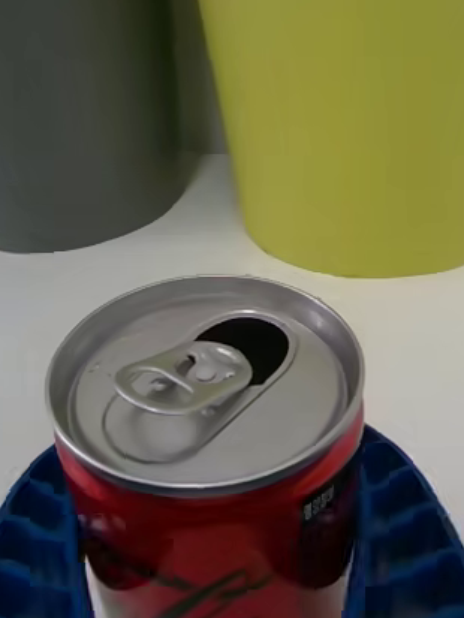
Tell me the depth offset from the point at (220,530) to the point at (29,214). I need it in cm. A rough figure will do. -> approximately 25 centimetres
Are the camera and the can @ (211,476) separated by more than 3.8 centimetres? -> yes
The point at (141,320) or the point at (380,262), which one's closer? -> the point at (141,320)
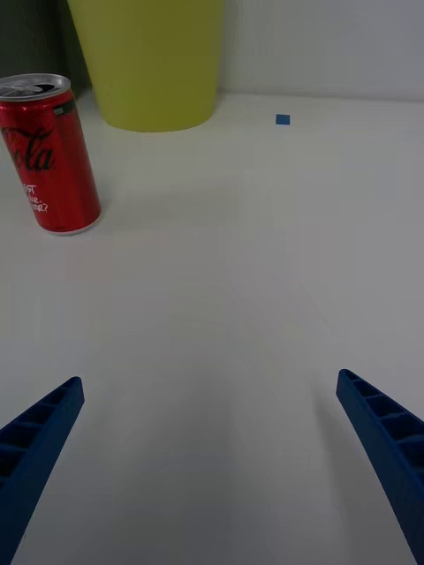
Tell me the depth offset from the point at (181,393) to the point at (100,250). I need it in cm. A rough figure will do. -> approximately 8 centimetres
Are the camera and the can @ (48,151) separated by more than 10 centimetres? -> yes
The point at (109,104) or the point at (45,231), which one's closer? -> the point at (45,231)
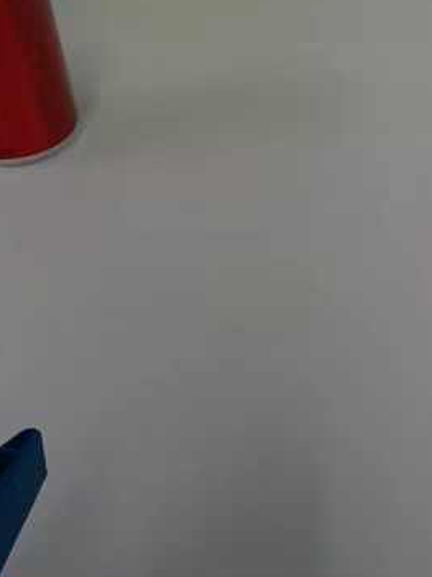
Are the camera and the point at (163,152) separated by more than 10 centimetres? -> yes
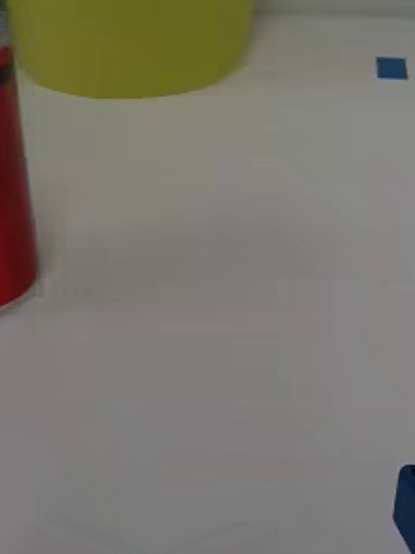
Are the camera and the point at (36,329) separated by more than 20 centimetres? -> yes
